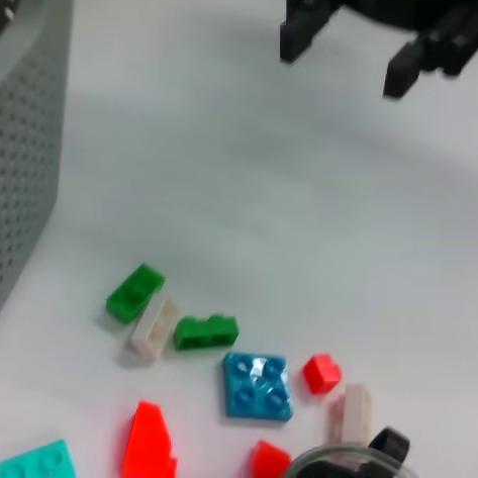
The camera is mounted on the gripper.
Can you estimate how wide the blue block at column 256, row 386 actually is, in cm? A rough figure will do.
roughly 3 centimeters
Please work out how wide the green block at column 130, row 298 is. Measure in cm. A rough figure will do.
About 2 centimeters across.
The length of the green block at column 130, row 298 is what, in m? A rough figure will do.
That's around 0.03 meters.
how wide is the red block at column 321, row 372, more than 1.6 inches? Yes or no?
no
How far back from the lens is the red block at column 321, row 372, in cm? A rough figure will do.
Looks like 31 centimeters.
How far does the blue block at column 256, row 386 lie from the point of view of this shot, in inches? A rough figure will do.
It's about 12 inches away.
